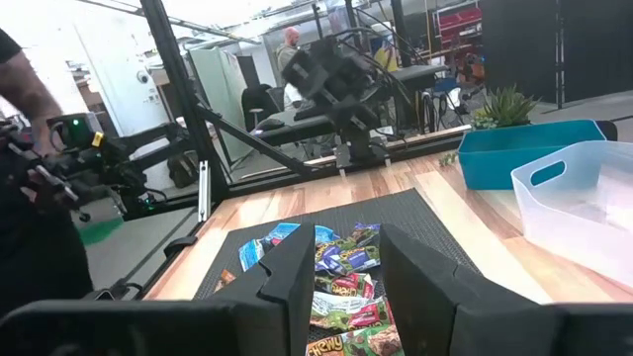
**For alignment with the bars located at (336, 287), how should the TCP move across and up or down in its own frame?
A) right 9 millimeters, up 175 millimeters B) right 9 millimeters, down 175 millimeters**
B

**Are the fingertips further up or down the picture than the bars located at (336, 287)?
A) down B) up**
B

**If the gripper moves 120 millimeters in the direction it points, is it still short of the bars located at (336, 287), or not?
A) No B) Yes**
B

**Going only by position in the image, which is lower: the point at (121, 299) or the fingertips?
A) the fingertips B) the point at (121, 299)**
B

